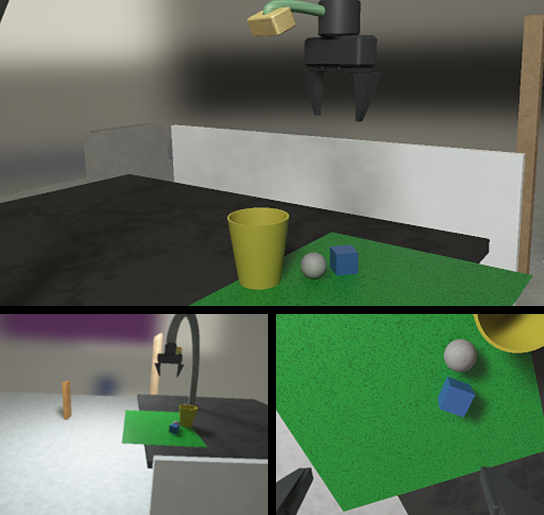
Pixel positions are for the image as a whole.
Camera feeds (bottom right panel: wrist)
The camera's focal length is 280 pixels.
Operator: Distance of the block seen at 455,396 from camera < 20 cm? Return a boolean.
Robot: false
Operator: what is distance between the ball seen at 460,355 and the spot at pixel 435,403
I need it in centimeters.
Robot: 9.1 cm
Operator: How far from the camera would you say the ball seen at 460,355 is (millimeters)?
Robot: 322 mm
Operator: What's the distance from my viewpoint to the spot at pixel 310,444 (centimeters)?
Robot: 42.7 cm
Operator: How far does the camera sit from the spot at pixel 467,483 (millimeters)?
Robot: 461 mm
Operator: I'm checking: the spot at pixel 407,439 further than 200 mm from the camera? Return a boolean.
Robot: true
